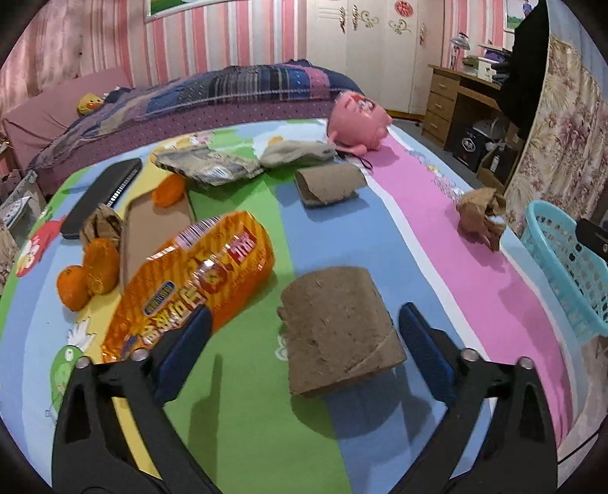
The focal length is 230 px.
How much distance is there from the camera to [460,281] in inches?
5.92

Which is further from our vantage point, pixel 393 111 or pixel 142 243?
pixel 393 111

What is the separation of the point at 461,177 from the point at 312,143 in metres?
1.564

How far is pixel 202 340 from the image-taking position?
3.64 inches

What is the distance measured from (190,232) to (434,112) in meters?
2.266

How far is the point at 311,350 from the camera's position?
92 mm

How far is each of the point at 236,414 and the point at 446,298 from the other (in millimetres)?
152

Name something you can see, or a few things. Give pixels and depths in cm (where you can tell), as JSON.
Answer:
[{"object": "striped tabletop", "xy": [247, 418], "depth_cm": 9.2}, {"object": "brown cardboard tube", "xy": [338, 334], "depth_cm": 9.2}, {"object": "orange snack bag", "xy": [198, 281], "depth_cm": 13.7}, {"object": "oranges", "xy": [87, 276]}]

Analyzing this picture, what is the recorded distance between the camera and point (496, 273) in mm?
153

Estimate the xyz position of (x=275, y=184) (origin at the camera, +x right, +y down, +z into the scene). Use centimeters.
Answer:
(-2.9, -5.8, 23.5)

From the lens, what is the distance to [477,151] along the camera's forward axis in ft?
4.363

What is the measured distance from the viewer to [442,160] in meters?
1.499

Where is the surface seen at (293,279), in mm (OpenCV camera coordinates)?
(-7, 25, 153)

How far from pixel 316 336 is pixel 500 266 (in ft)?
0.606

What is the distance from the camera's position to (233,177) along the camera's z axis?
22.2cm

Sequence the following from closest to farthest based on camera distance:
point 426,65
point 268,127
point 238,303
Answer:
point 238,303
point 268,127
point 426,65

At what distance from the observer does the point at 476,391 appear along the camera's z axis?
44 millimetres

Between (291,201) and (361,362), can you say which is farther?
(291,201)
